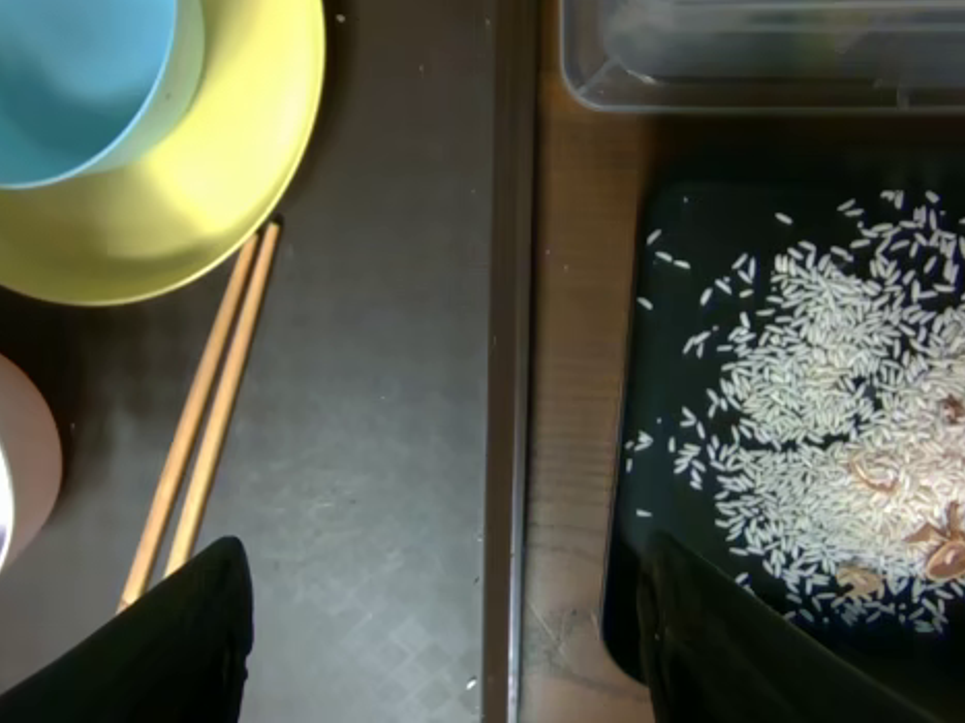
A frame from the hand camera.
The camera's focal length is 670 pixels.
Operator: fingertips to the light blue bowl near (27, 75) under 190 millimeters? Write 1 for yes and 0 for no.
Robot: 0
